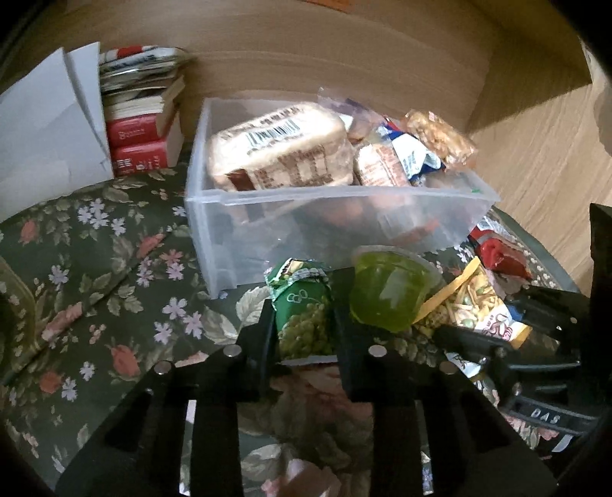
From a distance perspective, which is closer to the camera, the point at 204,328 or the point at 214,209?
the point at 214,209

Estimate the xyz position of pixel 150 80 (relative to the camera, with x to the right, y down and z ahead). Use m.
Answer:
(-0.131, -0.141, 0.126)

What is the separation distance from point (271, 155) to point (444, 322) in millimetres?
143

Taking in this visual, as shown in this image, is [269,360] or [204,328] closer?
[269,360]

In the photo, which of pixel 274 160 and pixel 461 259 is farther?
pixel 461 259

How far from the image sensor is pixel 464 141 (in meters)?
0.172

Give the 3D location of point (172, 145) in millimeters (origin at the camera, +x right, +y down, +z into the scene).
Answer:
(-139, -106, 199)

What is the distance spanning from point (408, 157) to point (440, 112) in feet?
0.916

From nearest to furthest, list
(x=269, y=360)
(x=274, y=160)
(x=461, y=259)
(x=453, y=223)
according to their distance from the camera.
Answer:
1. (x=269, y=360)
2. (x=274, y=160)
3. (x=453, y=223)
4. (x=461, y=259)

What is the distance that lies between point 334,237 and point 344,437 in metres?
0.110

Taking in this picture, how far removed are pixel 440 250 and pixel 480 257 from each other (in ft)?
0.183

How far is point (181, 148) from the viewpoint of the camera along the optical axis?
24.1 cm

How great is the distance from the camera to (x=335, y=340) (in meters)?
0.094

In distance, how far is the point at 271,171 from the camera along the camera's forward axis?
4.15 inches

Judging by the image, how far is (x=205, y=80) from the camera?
0.213 m

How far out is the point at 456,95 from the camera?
0.984 feet

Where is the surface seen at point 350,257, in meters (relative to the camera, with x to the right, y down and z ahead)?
(0.030, 0.007, 0.157)

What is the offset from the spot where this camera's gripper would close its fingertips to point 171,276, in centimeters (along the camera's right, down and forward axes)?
(-8.7, -1.6, 0.3)

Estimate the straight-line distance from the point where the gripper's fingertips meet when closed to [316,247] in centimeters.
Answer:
3.5

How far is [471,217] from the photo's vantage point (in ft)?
0.579

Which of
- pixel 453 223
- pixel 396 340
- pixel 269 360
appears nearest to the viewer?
pixel 269 360

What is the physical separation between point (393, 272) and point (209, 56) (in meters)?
0.296

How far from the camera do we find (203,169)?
93mm

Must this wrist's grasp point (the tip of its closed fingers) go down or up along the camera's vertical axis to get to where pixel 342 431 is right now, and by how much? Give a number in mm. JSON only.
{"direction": "down", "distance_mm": 58}

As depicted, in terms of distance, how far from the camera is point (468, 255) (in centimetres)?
20.8

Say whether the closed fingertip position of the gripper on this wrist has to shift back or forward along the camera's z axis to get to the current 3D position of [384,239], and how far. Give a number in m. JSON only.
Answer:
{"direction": "forward", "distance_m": 0.023}

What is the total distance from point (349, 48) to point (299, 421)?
0.377m
